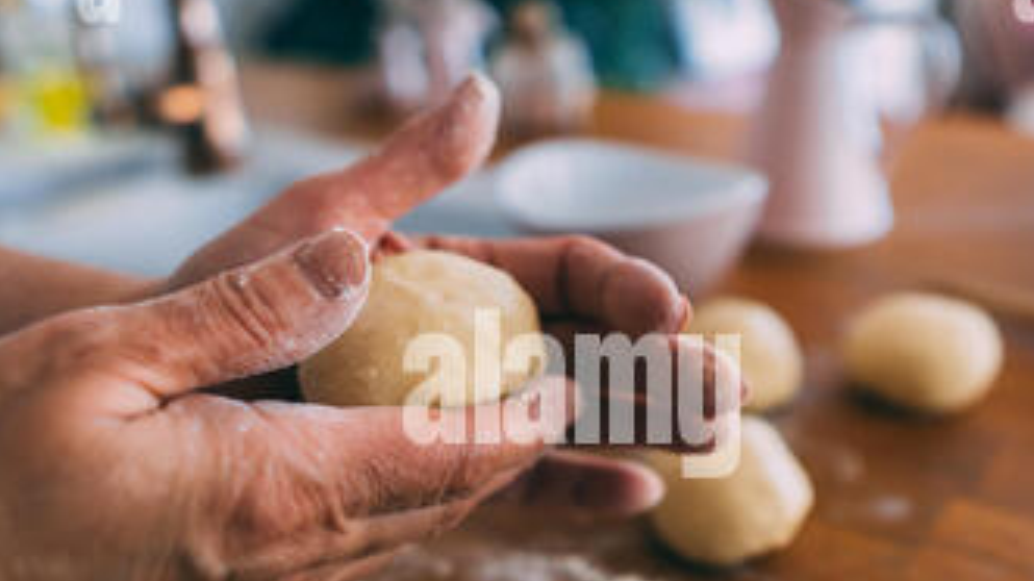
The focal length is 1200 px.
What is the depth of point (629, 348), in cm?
50.9
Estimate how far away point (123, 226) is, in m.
1.095
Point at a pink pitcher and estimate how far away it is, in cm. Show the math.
Location: (841, 110)
Opposite edges: (813, 245), (860, 10)
Span in pixels = sqrt((860 - 813)**2 + (245 - 10)**2) = 240 px
Physical span ~ 17.3 cm
Depth = focal length * physical span / span in pixels = 1200 * 17.3 / 240 = 86.5 cm
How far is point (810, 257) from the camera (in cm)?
87.5
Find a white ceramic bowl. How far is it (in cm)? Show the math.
Location: (635, 204)
Opposite edges: (498, 173), (751, 226)
Span in pixels = sqrt((751 - 498)**2 + (226 - 173)**2) = 258 px
Physical span ~ 16.2 cm
Depth = focal length * physical span / span in pixels = 1200 * 16.2 / 258 = 75.3 cm
